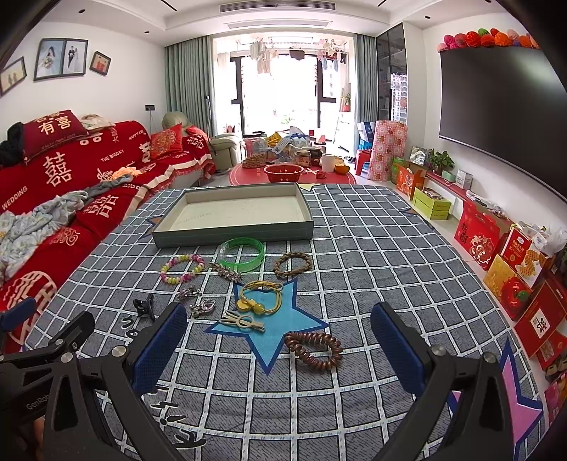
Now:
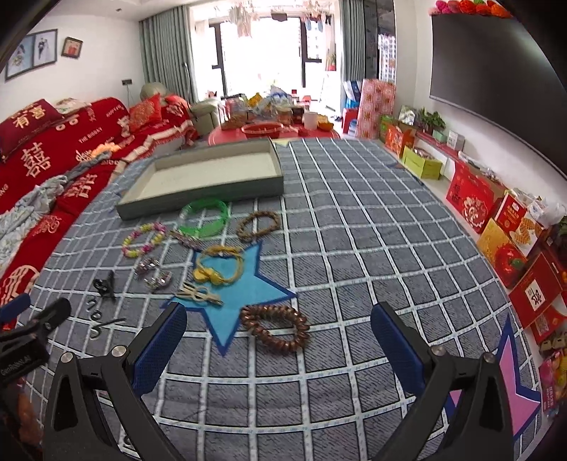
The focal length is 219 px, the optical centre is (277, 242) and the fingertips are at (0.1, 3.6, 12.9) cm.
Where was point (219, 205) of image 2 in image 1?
[256, 244]
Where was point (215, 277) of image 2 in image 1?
[258, 307]
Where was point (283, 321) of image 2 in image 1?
[319, 345]
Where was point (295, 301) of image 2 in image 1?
[328, 329]
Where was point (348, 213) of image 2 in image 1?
[369, 256]
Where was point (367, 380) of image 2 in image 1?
[389, 392]
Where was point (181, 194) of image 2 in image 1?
[218, 230]
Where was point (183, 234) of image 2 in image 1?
[223, 267]
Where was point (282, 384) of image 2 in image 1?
[319, 397]
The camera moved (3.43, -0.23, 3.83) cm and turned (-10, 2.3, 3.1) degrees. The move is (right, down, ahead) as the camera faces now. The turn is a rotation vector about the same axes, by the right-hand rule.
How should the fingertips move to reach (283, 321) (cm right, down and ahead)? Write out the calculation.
Match in image 1: (319, 345)
Lens distortion: too large to triangulate
Depth by eye ≈ 18.5 cm
Right of the camera ≈ 0.5 cm
Down from the camera ≈ 7.0 cm
Offset = (right, down, depth) - fingertips = (0.5, 7.0, 18.5) - (0.1, 3.6, 12.9) = (0.4, 3.4, 5.6) cm
Is that point where the fingertips would close? no
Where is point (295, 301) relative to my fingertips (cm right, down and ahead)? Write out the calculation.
Match in image 1: (328, 329)
Lens distortion: too large to triangulate
Depth by eye ≈ 20.0 cm
Right of the camera = (x - centre x) · depth / focal length = (295 - 277) · 20.0 / 219 = 1.6 cm
Down from the camera = (y - centre y) · depth / focal length = (301 - 242) · 20.0 / 219 = 5.4 cm
Offset = (right, down, depth) - fingertips = (1.6, 5.4, 20.0) - (0.1, 3.6, 12.9) = (1.5, 1.8, 7.1) cm
Is that point where the fingertips would close? no
